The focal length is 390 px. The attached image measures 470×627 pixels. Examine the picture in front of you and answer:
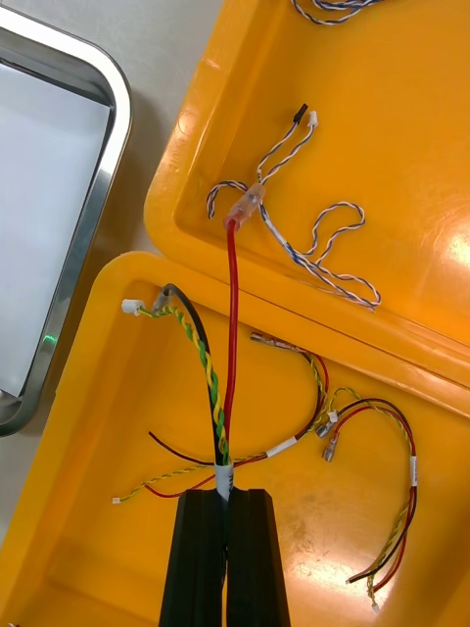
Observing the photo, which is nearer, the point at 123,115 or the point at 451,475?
the point at 123,115

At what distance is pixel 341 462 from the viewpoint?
0.282 meters

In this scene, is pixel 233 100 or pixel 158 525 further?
pixel 158 525

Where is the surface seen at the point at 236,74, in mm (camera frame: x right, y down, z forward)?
(5, -115, 186)

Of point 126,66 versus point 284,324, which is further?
point 126,66

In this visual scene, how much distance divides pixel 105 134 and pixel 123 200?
42 millimetres

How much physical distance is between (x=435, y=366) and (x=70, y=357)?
0.195 meters

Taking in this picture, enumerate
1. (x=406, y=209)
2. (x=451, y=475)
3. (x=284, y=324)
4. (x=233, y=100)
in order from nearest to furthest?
(x=284, y=324)
(x=233, y=100)
(x=406, y=209)
(x=451, y=475)

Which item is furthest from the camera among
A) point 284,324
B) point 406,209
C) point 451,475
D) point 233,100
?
point 451,475

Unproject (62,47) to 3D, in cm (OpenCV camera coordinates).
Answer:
(-9.3, -15.0, 21.6)

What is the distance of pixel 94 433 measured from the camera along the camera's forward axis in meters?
0.283

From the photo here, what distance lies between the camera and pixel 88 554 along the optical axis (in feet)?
1.003

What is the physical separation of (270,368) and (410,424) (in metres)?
0.109

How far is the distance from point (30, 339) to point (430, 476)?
0.307 metres

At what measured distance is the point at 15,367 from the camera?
0.918ft

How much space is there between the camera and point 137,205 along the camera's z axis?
260 mm

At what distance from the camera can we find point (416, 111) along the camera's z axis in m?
0.239

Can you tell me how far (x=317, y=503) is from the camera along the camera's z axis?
0.288 m

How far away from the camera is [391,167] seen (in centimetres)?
24.5

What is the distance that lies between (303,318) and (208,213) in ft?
0.324

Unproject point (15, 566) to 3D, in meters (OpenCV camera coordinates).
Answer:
(-0.130, 0.156, 0.234)

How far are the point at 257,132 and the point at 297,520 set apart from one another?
10.97 inches

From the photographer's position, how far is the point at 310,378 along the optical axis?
27.2 centimetres
